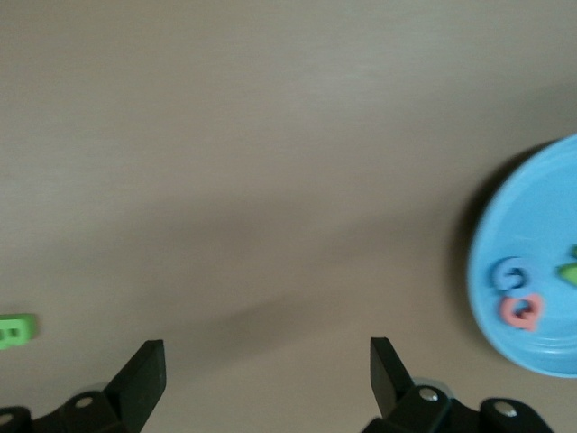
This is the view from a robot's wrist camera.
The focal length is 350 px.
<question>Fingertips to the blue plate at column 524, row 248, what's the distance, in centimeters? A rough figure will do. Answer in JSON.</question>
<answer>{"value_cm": 23}</answer>
